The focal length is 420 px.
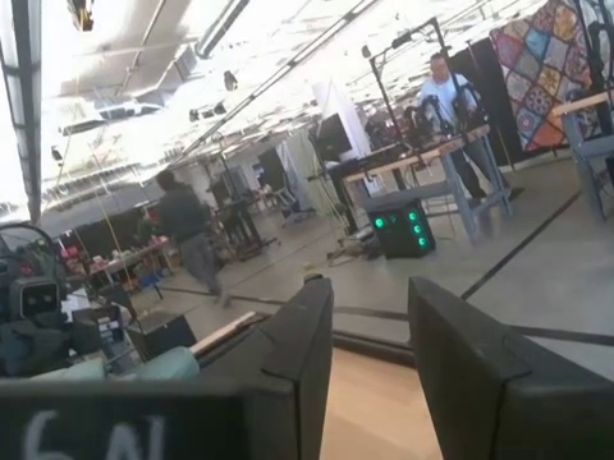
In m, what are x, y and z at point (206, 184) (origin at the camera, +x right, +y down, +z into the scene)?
(-1.190, -0.544, 5.051)

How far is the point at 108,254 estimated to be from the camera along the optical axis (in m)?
4.507

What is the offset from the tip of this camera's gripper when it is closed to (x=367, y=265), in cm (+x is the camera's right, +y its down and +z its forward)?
(55.5, 30.9, 374.3)

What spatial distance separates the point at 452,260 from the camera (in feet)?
10.284

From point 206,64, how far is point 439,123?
108.10 inches

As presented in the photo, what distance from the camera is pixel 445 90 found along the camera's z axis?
3.373 meters

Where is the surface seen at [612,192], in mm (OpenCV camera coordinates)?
(2155, -267, 2771)

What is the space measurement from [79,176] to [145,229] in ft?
2.791

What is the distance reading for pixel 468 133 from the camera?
3.203 meters

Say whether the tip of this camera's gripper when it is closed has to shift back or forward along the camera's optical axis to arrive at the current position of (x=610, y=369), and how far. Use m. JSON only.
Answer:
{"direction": "forward", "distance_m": 1.379}

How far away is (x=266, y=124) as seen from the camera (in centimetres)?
502.1

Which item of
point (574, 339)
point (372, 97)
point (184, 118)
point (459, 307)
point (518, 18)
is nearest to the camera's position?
point (459, 307)

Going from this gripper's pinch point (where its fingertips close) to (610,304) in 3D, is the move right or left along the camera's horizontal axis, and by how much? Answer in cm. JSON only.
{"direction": "right", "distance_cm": 141.3}

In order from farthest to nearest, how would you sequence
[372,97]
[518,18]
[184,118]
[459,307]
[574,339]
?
1. [184,118]
2. [372,97]
3. [518,18]
4. [574,339]
5. [459,307]

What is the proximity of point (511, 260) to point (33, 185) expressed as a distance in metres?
4.479

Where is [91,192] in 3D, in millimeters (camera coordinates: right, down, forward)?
(-2290, -403, 4560)

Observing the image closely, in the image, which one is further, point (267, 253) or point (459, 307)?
point (267, 253)

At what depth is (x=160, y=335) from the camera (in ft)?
7.635

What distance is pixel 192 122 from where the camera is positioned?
16.091 ft

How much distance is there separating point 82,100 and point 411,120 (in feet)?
11.103

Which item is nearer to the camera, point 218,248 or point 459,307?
point 459,307

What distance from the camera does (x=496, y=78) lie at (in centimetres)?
344.0

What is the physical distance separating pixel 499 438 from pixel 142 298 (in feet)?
16.211

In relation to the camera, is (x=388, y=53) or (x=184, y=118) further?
(x=184, y=118)

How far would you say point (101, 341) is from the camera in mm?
606

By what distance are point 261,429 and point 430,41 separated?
4121mm

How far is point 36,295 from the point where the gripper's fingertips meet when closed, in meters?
0.603
